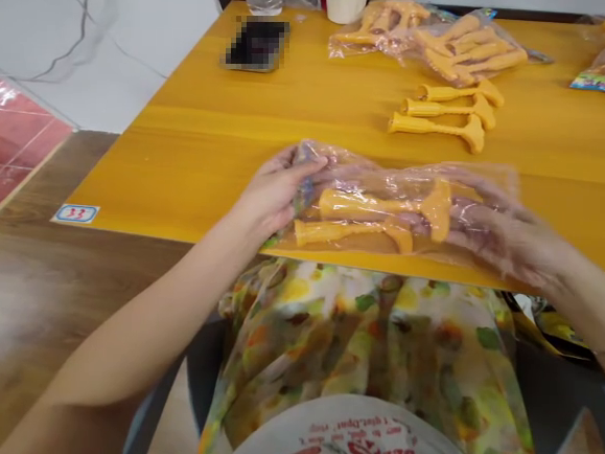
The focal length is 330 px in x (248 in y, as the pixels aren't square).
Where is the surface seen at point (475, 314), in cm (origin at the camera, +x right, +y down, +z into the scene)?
(25.0, 16.1, 50.6)

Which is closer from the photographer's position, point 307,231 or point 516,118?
point 307,231

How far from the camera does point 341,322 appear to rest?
1.709 ft

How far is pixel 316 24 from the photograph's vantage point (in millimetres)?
483

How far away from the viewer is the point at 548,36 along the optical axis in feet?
1.486

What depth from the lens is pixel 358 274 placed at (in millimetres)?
562

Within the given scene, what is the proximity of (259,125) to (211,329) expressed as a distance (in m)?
0.390

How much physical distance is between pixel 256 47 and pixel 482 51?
0.419 meters

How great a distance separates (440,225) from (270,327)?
33.4cm

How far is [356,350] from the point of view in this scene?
0.464 metres

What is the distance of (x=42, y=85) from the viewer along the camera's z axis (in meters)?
1.033

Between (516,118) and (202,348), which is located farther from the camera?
(202,348)

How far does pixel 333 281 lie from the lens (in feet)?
1.739

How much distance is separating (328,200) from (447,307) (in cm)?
33.5

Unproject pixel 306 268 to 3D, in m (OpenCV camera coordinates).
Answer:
(0.008, 0.081, 0.545)

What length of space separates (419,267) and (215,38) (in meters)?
0.540

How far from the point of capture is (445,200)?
10.91 inches

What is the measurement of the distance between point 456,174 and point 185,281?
0.274m

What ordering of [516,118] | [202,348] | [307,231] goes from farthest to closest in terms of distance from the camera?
[202,348]
[516,118]
[307,231]

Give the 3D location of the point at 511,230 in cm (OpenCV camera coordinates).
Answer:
(15.9, 0.3, 24.8)

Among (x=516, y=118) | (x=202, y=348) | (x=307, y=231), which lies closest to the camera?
(x=307, y=231)

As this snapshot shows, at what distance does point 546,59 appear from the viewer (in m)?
0.408
